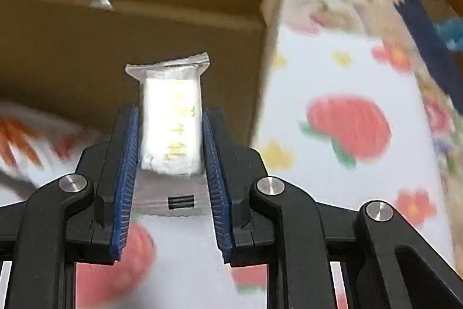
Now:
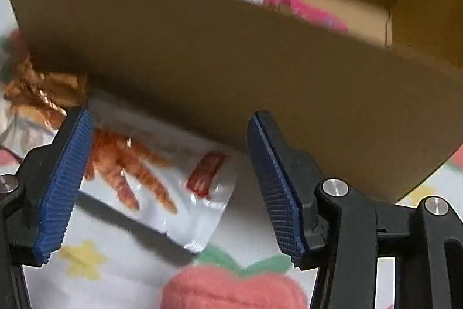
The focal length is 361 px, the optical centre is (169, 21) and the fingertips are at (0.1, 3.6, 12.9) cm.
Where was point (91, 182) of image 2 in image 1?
out of view
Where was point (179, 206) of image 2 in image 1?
[45, 163]
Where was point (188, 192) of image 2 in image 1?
[52, 153]
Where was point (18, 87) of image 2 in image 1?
out of view
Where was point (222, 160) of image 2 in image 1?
[81, 133]
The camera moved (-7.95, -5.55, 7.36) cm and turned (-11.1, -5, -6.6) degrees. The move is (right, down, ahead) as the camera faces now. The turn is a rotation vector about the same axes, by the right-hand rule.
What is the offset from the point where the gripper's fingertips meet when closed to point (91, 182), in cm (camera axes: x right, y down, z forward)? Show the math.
Same point in image 1: out of view, so can't triangulate
Estimated depth ≈ 18.4 cm
Right of the camera ≈ -4.3 cm
Down from the camera ≈ 9.0 cm
Offset = (right, down, depth) − fingertips = (-4.3, 9.0, 18.4) − (0.1, 3.6, 12.9) = (-4.4, 5.4, 5.5) cm
Is that point where the fingertips would close? no
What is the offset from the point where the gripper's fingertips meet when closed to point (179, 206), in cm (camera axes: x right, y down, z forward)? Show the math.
Same point in image 1: (45, 163)
Lens distortion: significant, but it mostly cancels in the depth
With the camera's turn undone = (45, 163) rotated by (11.1, 5, 6.6) degrees = (74, 73)
Shift in y = 73 − 206 = -133 px
Pixels from centre = 73 − 21 = 52 px
Depth = (focal length × move down − pixels from centre × move ahead) ÷ shift = (361 × (-5.55) − 52 × 7.36) ÷ (-133) = (-2003.55 − 382.72) ÷ (-133) = -2386.27 ÷ (-133) = 17.9 cm
Right of the camera ≈ 0.6 cm
Down from the camera ≈ 10.1 cm
Offset = (right, down, depth) − fingertips = (0.6, 10.1, 17.9) − (0.1, 3.6, 12.9) = (0.5, 6.5, 5.0) cm
Is that point where the fingertips would close? no
